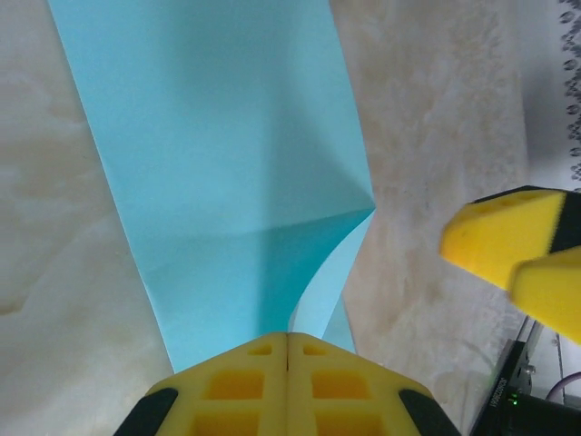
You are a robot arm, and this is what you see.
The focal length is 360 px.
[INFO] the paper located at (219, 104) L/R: left
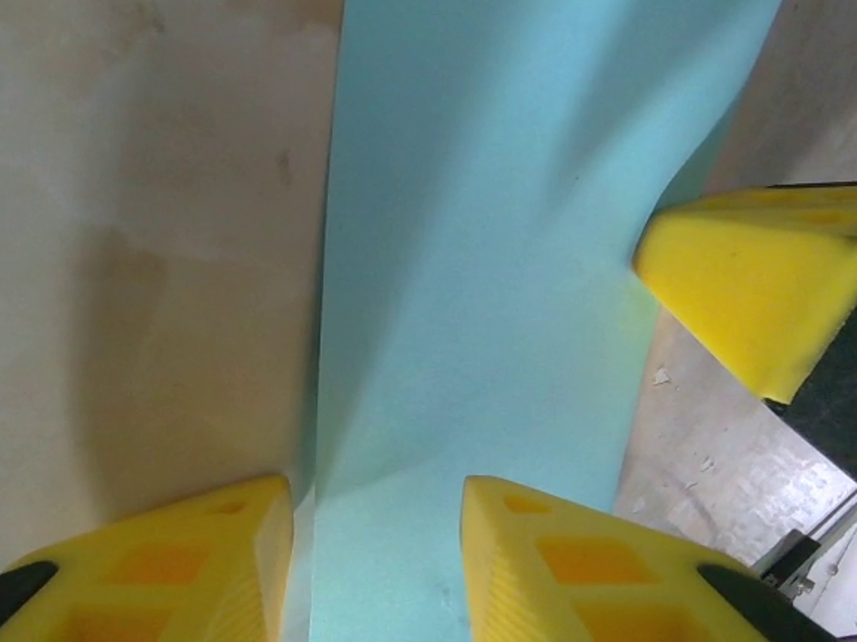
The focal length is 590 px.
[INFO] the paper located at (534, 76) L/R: right
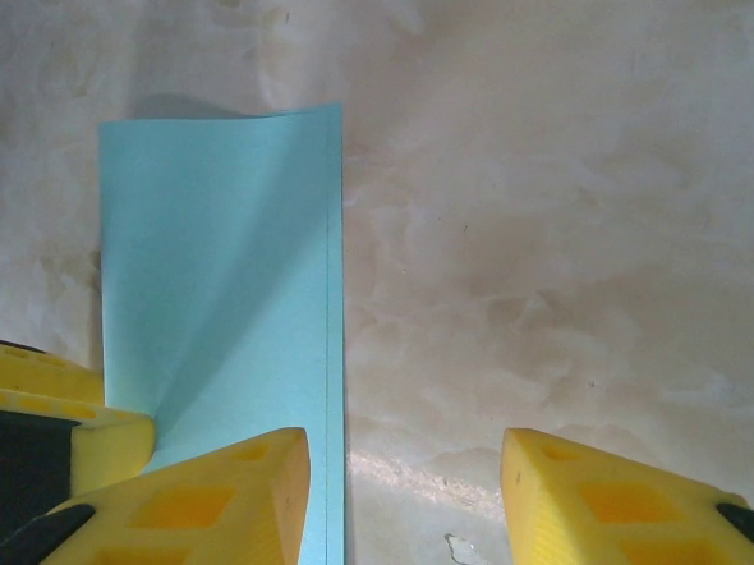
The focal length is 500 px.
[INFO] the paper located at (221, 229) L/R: left
